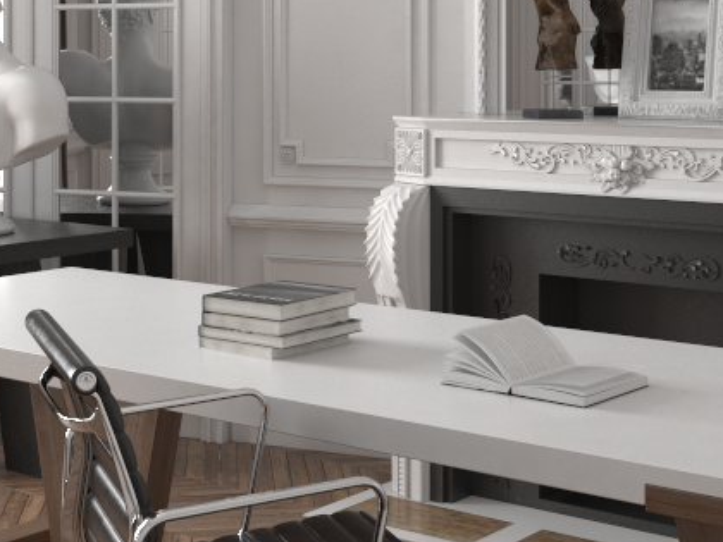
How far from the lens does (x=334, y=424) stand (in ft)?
8.31

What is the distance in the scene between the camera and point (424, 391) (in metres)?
2.66

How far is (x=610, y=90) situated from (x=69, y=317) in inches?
78.3

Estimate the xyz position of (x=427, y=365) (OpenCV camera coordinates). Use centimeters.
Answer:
(12, 17, 288)

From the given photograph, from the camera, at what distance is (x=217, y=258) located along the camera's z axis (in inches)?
206

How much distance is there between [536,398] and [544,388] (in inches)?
1.0

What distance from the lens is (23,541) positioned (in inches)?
140

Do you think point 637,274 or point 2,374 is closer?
point 2,374

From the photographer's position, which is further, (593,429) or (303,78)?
(303,78)

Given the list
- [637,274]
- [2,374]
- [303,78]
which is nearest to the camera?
[2,374]

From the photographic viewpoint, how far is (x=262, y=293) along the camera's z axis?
302 cm

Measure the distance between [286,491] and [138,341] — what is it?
3.67ft

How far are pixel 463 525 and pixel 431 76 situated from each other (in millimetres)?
1441

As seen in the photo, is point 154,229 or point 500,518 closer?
point 500,518

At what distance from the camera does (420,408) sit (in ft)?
8.30

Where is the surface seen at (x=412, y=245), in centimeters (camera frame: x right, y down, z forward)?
(15, -8, 455)

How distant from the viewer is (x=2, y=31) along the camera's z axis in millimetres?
5441

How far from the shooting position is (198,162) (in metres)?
5.24

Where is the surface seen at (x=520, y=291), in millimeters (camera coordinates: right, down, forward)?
(464, 55, 4574)

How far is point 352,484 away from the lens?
6.69ft

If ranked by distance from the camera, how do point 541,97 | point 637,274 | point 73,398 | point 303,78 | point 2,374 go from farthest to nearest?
point 303,78, point 541,97, point 637,274, point 2,374, point 73,398

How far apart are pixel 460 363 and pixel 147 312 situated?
971 mm

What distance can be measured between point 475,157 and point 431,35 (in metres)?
0.66
